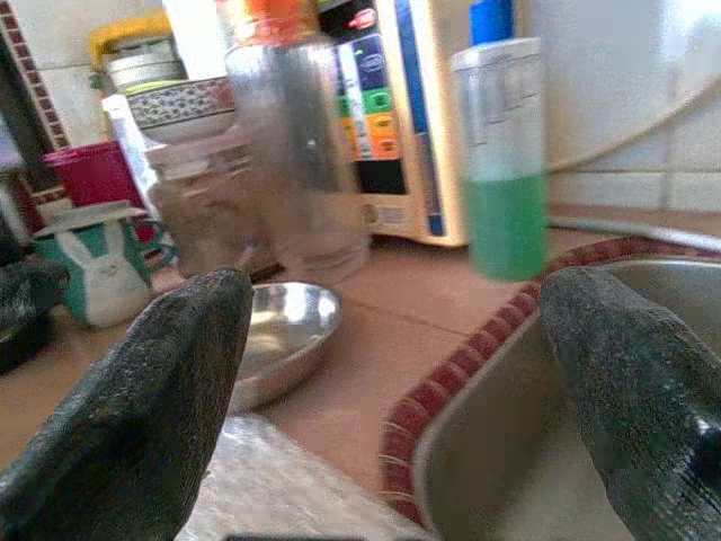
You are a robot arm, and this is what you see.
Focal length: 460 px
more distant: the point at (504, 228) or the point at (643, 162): the point at (643, 162)
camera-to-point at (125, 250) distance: 0.409 m
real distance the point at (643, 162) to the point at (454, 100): 0.219 m
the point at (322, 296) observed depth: 0.334 m
